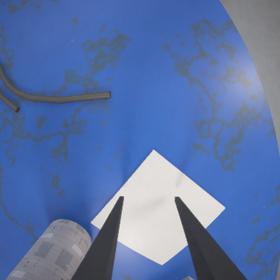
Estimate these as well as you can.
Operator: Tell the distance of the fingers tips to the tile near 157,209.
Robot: Distance is 22 millimetres.
